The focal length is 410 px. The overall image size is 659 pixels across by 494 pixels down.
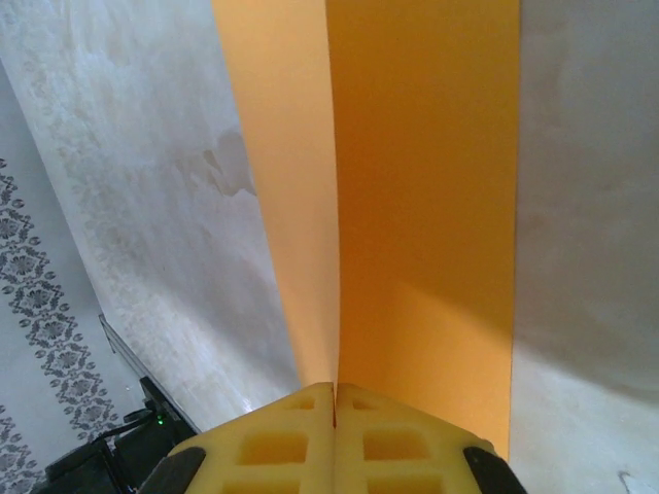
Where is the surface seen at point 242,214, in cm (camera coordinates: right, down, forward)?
(-3.7, -1.6, 17.3)

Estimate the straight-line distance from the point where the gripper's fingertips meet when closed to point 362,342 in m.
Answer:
0.026

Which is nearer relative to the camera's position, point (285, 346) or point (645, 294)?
point (645, 294)

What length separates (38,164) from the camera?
593 millimetres

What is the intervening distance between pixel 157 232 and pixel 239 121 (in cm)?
15.2

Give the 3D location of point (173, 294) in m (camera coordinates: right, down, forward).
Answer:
(-0.115, 0.032, 0.297)

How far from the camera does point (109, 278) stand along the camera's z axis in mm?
475

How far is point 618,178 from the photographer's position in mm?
68

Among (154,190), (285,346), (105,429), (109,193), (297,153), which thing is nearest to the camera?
(297,153)

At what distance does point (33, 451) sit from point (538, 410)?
831 millimetres

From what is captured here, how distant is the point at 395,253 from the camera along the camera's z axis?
103 millimetres

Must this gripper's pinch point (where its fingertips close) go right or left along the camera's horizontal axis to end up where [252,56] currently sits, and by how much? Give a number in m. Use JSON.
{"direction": "left", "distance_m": 0.025}

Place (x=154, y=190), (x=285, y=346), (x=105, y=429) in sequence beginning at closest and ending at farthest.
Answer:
(x=285, y=346) → (x=154, y=190) → (x=105, y=429)

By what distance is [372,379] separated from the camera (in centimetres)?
11.8

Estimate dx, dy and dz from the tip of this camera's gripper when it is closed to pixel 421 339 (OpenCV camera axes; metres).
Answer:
(0.024, -0.012, 0.015)

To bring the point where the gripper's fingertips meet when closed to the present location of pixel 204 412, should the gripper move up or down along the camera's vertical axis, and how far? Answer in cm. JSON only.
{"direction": "down", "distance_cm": 10.9}

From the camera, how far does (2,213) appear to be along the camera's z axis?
1.891 ft

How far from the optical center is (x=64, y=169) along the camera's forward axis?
44.3 cm

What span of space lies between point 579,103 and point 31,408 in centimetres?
82.9

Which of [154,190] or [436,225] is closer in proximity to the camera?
[436,225]

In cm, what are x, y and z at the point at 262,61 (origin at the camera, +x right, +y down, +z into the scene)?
(-2.1, -5.9, 12.4)

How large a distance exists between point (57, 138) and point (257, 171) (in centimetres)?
37.0

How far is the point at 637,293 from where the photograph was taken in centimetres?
7.2

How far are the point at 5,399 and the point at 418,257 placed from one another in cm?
77.4

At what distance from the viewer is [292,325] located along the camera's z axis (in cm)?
17.5

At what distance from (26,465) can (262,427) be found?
0.825 metres

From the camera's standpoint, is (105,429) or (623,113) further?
(105,429)
